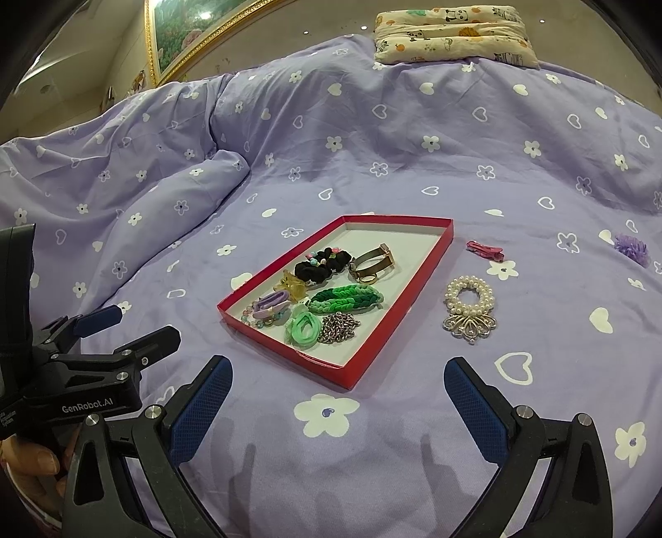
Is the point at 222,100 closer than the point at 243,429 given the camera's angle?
No

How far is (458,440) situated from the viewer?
0.407 feet

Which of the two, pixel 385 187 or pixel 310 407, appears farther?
pixel 385 187

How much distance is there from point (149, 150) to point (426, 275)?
36.52 inches

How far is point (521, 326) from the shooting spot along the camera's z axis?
0.19m

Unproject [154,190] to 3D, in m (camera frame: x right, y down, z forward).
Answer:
(-0.540, -0.279, 0.579)

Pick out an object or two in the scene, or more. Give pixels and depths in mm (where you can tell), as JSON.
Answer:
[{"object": "green braided band", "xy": [345, 298]}, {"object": "pink clip", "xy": [485, 250], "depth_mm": 294}, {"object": "silver charm", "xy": [469, 306], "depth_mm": 223}, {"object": "patterned pillow", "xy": [453, 35]}, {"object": "purple flower", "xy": [631, 248]}, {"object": "red tray", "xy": [418, 289], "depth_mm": 263}]

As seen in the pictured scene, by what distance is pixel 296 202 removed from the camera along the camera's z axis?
58.5 cm

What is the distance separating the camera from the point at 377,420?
0.482 feet

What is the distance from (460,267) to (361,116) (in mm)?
457

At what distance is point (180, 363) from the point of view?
213 millimetres

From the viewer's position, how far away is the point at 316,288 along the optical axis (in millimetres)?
330

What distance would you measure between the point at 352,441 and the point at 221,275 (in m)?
0.36

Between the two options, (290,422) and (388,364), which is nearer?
(290,422)

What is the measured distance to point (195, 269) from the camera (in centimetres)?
44.9

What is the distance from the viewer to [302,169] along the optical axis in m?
0.63

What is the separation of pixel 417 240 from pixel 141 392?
1.388 feet

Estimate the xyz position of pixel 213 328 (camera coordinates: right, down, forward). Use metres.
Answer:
(-0.159, 0.057, 0.300)
